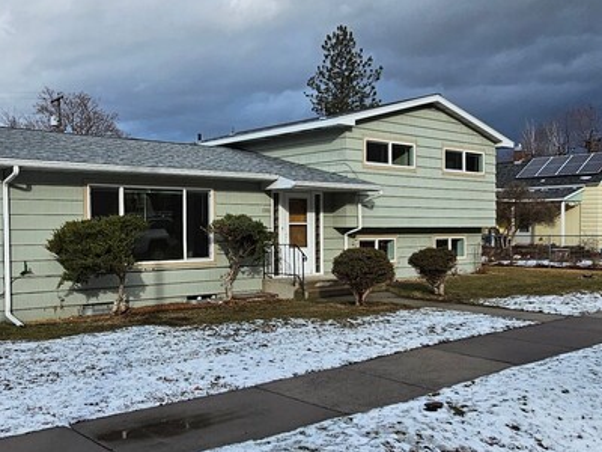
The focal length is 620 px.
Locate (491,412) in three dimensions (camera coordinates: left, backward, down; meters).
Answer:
(-1.78, -5.93, 1.75)

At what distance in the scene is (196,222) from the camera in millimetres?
13124

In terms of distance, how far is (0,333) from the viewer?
9.66 metres

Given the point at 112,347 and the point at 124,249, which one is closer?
the point at 112,347

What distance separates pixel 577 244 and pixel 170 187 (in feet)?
75.9

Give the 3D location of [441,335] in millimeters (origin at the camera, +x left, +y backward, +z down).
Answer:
(-2189, -9878, 1713)

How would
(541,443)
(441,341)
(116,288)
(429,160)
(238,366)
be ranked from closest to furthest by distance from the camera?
1. (541,443)
2. (238,366)
3. (441,341)
4. (116,288)
5. (429,160)

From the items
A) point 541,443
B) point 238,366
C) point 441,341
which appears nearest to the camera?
point 541,443

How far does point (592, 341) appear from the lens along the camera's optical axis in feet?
32.0

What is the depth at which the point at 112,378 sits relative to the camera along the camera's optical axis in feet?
22.9

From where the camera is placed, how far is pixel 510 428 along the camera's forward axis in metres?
5.64

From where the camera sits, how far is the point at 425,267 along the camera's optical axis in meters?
14.4

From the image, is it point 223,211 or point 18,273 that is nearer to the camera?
point 18,273

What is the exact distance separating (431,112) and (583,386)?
12.6 meters

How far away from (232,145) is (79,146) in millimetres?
7395

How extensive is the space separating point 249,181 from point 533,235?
71.4 ft

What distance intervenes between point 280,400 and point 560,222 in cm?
2818

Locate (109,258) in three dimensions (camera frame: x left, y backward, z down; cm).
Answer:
(329, -1047, 55)

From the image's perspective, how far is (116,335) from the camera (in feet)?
31.0

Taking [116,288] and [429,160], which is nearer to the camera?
[116,288]

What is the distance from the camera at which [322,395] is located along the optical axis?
658 cm

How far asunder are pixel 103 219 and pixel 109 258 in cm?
73

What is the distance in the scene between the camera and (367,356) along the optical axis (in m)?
8.33
